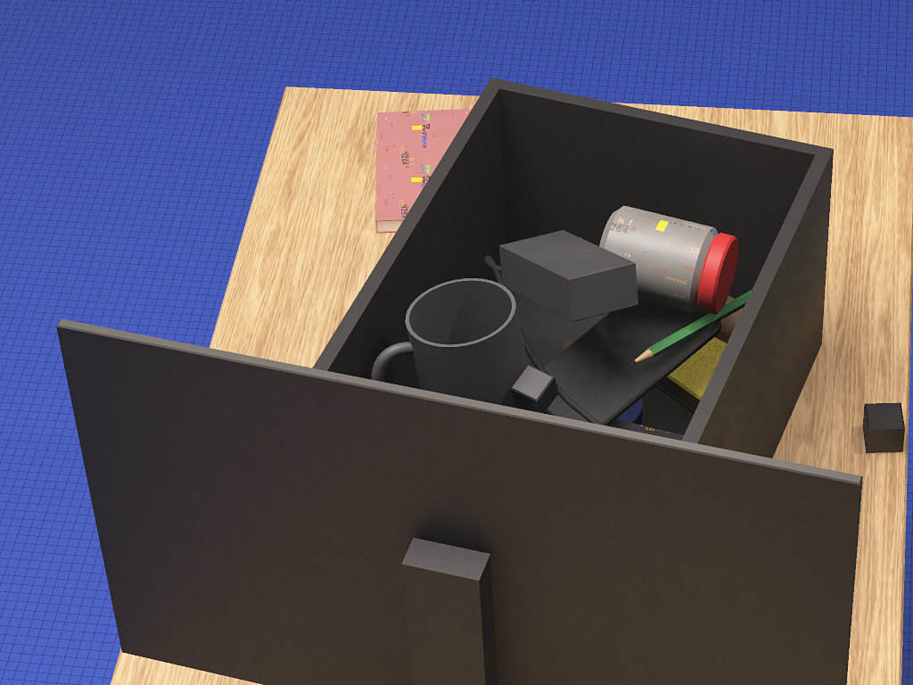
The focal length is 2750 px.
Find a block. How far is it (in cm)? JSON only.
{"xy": [569, 276], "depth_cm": 214.9}
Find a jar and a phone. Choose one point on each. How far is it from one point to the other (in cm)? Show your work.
Jar: pixel (674, 259), depth ≈ 221.4 cm
Phone: pixel (611, 357), depth ≈ 225.5 cm
Difference in the image plane ≈ 9.3 cm
Depth difference = 225.5 − 221.4 = 4.1 cm
Total distance = √(difference in the image plane² + depth difference²) = √(9.3² + 4.1²) = 10.2 cm
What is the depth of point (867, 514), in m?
2.25
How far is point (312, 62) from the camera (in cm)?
414.2
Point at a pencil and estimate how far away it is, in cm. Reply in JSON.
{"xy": [693, 329], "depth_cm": 224.3}
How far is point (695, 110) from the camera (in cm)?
263.9
